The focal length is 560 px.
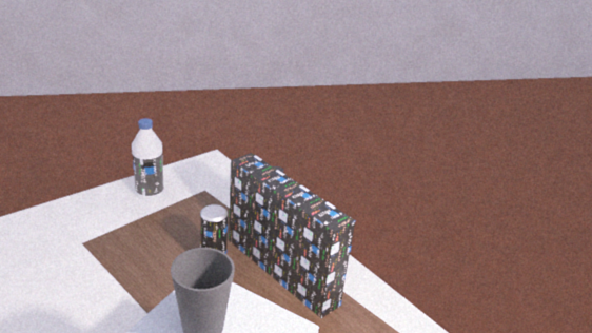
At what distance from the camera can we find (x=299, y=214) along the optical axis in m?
1.006

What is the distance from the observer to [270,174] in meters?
1.087

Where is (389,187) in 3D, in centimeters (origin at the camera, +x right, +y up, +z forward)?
(44.9, -10.2, 276.6)

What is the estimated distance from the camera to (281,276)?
1114 millimetres

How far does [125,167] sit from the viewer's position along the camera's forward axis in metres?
2.723

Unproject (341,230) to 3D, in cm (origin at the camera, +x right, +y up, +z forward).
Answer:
(7.7, -11.0, 96.6)

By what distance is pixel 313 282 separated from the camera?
1.041 meters

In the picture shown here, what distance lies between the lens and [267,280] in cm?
113.3

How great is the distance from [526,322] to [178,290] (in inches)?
67.91

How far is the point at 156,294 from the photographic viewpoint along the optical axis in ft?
3.517

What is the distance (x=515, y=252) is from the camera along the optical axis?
7.927 ft

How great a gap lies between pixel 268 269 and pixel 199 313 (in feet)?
1.414

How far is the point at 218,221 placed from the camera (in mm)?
1075

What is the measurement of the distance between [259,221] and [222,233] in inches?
3.00

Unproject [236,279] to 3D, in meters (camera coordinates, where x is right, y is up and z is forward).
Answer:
(-0.121, -0.229, 1.127)
